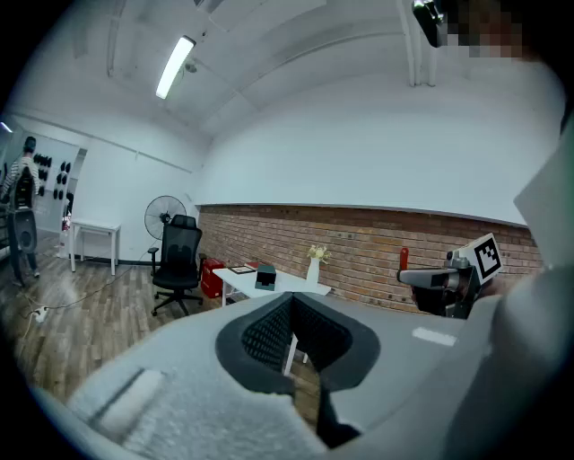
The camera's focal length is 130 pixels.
depth reading for the table near [301, 287] - 3.3 feet
sensor-to-point at [178, 314] distance - 3.8 feet
which nearer the point at [315, 110] or the point at [354, 163] - the point at [354, 163]
nearest to cam (the point at [301, 104]|the point at [246, 139]) - the point at [301, 104]
depth at the box near [265, 276] - 3.4 feet
the point at [179, 184] camera depth - 7.8 feet
the point at [251, 267] camera depth - 4.1 feet
